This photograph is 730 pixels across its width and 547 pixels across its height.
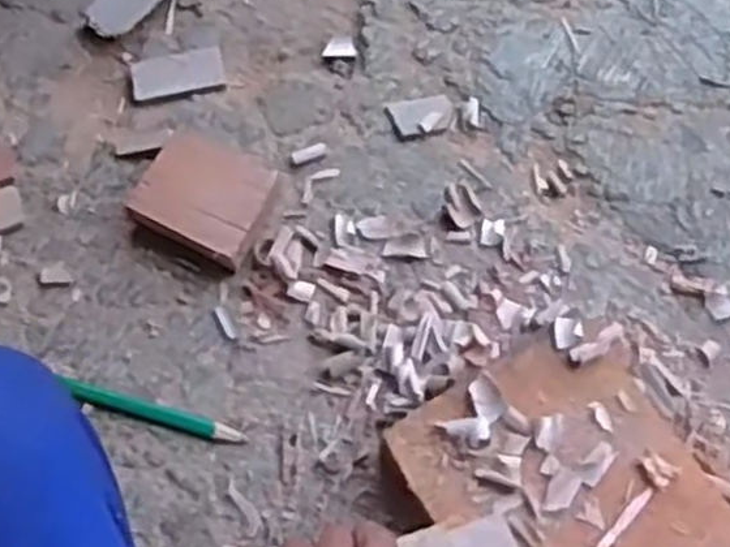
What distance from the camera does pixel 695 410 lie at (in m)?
0.661

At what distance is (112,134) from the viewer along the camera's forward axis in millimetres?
753

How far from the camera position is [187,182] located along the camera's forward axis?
2.261 feet

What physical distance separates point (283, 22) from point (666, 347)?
1.266 ft

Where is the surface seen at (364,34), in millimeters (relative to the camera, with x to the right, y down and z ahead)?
(-1, -188, 766)

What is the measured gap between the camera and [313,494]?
66.0 centimetres

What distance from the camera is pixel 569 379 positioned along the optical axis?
0.619 metres

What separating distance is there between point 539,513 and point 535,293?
0.530 feet

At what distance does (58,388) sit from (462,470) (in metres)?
0.276

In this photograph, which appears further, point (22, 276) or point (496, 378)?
point (22, 276)

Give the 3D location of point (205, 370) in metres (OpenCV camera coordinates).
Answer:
(-0.111, 0.067, 0.686)

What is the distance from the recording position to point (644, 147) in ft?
2.374

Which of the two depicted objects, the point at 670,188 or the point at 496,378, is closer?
the point at 496,378

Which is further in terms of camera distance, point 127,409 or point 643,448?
point 127,409

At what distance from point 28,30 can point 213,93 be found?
15.9 cm

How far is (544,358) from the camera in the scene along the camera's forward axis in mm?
626

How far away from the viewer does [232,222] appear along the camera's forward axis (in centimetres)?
68.5

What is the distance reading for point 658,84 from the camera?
0.737m

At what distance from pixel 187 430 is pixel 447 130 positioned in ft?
0.944

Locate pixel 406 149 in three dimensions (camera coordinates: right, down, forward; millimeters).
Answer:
(31, -93, 733)

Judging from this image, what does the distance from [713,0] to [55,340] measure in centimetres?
55.3
